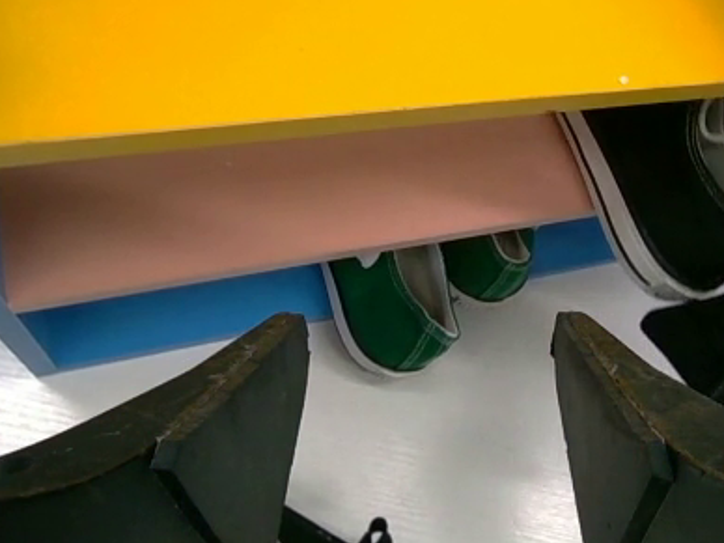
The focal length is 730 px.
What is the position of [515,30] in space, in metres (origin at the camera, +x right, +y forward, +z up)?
(0.052, 0.240, 0.082)

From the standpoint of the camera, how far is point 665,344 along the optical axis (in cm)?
36.3

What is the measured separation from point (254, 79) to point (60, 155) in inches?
2.17

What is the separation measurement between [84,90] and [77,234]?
133mm

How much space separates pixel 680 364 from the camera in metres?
0.352

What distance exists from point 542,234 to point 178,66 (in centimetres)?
36.5

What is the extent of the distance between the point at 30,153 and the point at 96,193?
0.134 m

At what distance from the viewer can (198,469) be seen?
0.092 m

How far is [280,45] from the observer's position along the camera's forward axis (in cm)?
21.8

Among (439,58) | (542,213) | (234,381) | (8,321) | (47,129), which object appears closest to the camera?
(234,381)

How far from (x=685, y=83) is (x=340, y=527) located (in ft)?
1.043

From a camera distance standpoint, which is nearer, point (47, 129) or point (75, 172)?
point (47, 129)

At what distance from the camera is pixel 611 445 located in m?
0.095

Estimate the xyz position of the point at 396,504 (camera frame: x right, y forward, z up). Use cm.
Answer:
(2.2, 45.2, -14.3)

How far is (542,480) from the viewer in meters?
0.475

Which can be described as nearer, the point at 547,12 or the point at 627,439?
the point at 627,439

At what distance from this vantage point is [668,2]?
0.858 feet

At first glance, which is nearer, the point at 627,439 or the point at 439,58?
the point at 627,439

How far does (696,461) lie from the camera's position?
0.229 feet

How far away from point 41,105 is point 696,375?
0.300 m

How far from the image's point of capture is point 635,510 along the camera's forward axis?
8.3 centimetres

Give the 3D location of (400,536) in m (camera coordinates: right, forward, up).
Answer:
(0.024, 0.446, -0.160)

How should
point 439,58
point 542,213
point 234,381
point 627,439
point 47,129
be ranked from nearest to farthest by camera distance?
1. point 627,439
2. point 234,381
3. point 47,129
4. point 439,58
5. point 542,213
